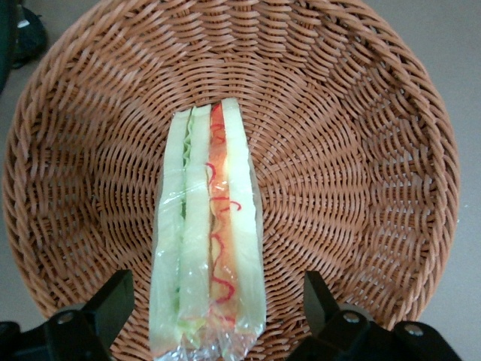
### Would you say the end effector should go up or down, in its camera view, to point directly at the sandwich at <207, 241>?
In the picture, up.

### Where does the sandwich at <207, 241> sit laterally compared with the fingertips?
Just about 0.005 metres left.

